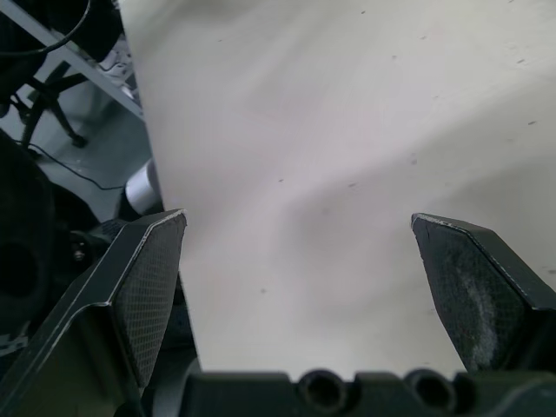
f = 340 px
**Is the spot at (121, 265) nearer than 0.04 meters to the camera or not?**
no

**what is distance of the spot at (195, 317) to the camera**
I'd estimate 0.169 meters.

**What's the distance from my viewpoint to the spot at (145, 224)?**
The spot at (145, 224) sits about 0.079 meters away.

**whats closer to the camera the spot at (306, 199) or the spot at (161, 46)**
Should be the spot at (306, 199).

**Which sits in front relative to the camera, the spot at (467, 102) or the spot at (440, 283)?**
That would be the spot at (440, 283).

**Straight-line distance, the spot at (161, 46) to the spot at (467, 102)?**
They're about 0.234 meters apart.

